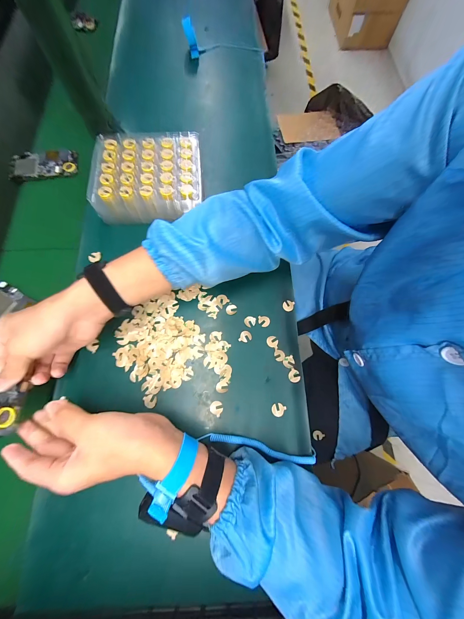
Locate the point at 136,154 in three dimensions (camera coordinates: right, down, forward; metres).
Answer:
(-0.160, -0.259, 0.382)

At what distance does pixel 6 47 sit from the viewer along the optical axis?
19.97 inches

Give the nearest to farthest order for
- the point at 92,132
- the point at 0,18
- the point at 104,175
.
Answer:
the point at 104,175 → the point at 92,132 → the point at 0,18

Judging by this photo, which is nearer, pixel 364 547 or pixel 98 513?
pixel 364 547

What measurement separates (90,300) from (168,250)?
0.343ft

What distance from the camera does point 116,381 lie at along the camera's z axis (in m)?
0.331

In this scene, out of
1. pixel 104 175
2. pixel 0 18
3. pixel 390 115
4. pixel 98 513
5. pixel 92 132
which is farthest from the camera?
pixel 0 18

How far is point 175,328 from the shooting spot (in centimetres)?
35.3

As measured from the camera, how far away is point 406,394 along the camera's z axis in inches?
9.32

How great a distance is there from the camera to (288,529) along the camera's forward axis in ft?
0.745

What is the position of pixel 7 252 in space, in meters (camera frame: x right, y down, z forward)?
(-0.385, -0.098, 0.392)

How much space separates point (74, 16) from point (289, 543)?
1117 millimetres

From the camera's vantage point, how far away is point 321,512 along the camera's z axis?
9.84 inches

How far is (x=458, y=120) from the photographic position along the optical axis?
0.504 feet

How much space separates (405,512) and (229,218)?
1.210 ft

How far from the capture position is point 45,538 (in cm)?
28.4

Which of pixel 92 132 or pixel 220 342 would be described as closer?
pixel 220 342

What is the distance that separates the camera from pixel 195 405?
1.075 ft

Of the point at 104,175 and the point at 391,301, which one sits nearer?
the point at 391,301

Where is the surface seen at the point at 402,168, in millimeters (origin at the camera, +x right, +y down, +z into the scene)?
(137, -113, 184)

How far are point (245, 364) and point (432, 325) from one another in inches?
8.84

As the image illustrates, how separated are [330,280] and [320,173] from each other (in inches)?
12.29

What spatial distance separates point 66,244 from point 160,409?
330 mm
